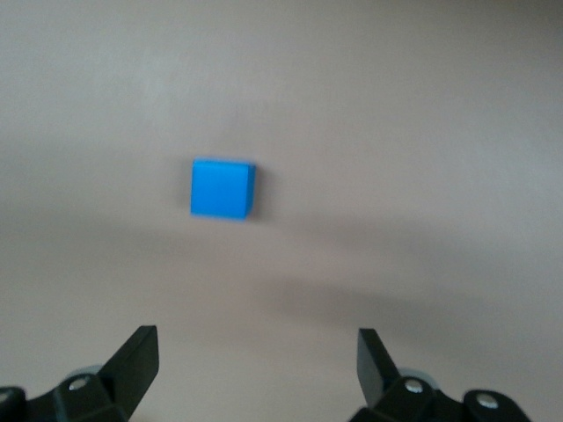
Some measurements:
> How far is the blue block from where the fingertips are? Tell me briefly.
Around 6.3 inches to the blue block.
